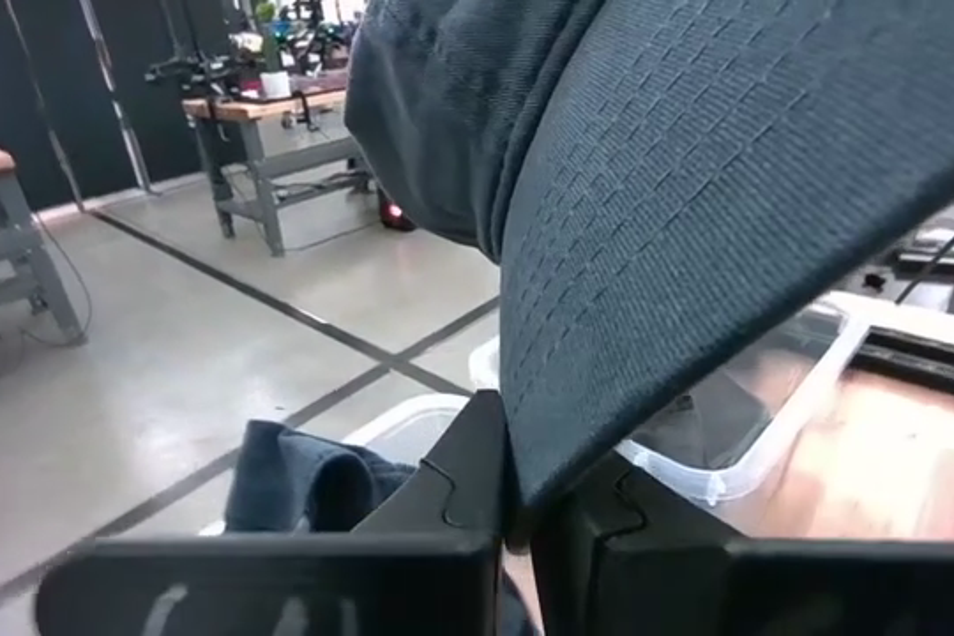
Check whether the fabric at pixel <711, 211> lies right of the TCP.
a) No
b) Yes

b

